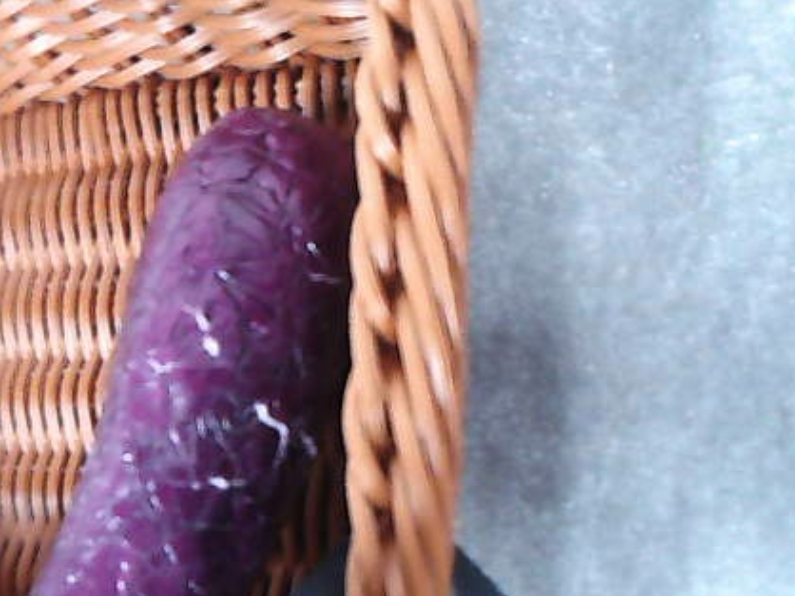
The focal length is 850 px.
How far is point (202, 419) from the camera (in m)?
0.121
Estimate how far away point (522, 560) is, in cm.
16.6
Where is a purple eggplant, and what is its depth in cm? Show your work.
Location: (231, 357)
Opposite edges: (104, 400), (307, 471)
Apparent size = √((307 - 104)² + (471 - 400)²) = 215 px
True size ≈ 3.2 cm
Depth = focal length × true size / apparent size = 850 × 3.2 / 215 = 12.7 cm
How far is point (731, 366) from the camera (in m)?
0.150
